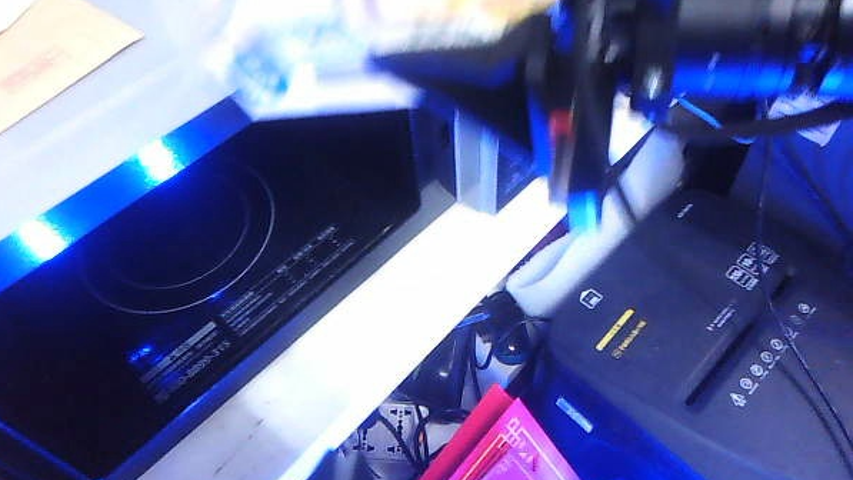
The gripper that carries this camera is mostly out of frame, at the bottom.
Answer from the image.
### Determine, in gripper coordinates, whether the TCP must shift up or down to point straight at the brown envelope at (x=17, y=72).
down

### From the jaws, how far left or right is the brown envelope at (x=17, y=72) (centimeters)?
left by 19.1

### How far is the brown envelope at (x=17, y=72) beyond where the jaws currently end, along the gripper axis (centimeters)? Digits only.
25.4

